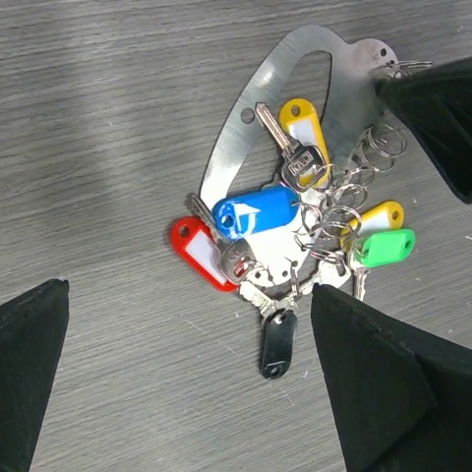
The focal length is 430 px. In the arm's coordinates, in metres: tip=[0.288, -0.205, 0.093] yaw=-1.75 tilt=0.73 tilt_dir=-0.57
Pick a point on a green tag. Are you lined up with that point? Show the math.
Green tag: at (387, 246)
Going straight down, the gripper lands at: (141, 243)
Offset right in the image ≈ 0.155 m
Offset up in the image ≈ -0.012 m
Image right, in the arm's axes = (cos(yaw), sin(yaw)) = (cos(-1.75), sin(-1.75)) = (-0.178, -0.984)
Image up, in the arm's axes = (-sin(yaw), cos(yaw)) = (0.984, -0.178)
Move = offset right × image right + offset up × image up = 0.155 × (-0.178, -0.984) + (-0.012) × (0.984, -0.178) = (-0.039, -0.150) m
Goal = tip + move = (0.288, -0.205) + (-0.039, -0.150) = (0.249, -0.355) m
Length of the move = √((-0.039)² + (-0.150)²) = 0.155 m
Lined up (within 0.02 m)? 0.155 ≥ 0.02, so no
